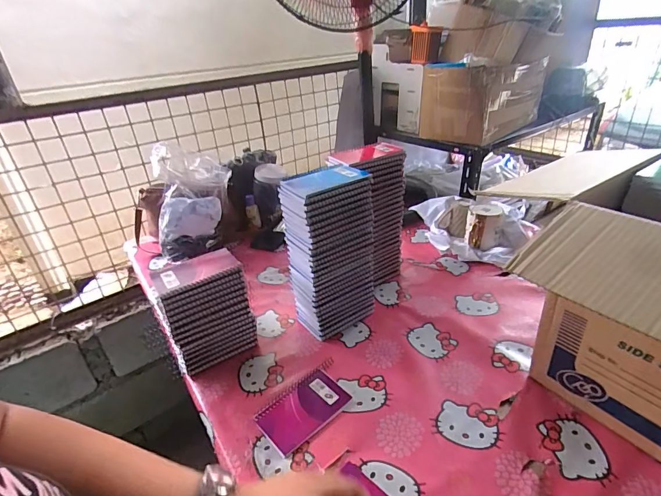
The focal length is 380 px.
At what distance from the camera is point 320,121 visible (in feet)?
4.413

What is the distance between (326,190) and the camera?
577 millimetres

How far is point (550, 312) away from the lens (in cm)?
53.2

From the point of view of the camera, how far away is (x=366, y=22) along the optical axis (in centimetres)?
88.4

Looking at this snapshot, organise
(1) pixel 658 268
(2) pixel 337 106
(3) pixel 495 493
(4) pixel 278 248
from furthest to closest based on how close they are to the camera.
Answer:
(2) pixel 337 106
(4) pixel 278 248
(3) pixel 495 493
(1) pixel 658 268

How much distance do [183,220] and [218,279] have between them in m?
0.316

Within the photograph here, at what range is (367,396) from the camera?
58.1 cm

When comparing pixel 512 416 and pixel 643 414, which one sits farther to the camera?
pixel 512 416

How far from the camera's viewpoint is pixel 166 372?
1203mm

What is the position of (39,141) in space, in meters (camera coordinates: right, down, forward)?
(-0.684, -0.251, 0.890)

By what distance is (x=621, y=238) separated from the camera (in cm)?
38.9

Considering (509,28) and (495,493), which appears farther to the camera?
(509,28)

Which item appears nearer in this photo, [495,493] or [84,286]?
[495,493]

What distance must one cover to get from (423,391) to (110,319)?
37.85 inches

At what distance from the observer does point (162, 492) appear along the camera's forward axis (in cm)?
31.1

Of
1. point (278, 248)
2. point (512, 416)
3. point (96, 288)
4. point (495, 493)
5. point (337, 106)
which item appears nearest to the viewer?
point (495, 493)

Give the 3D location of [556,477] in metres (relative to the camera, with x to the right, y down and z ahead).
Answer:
(0.274, 0.279, 0.460)

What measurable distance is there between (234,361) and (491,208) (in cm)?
66.8

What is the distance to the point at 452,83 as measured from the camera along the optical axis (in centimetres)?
107.4

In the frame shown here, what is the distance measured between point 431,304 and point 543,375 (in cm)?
24.0

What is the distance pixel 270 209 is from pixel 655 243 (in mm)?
867

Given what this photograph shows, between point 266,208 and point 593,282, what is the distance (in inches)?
33.55

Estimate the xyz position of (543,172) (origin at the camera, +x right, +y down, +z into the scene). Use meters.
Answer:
(0.375, -0.134, 0.666)
